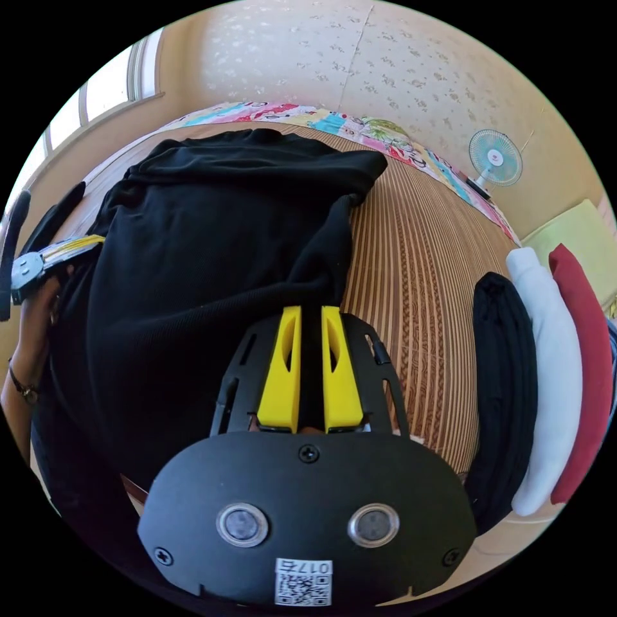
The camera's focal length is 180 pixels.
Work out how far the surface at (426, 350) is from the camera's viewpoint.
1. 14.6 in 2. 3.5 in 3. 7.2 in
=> 3
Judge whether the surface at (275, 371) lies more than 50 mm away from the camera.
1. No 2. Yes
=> 2
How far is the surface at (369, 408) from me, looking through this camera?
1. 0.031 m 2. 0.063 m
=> 2
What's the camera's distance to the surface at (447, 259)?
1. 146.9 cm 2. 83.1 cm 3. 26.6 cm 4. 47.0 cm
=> 3
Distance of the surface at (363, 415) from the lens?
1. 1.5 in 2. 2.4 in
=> 2
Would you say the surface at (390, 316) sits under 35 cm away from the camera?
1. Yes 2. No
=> 1
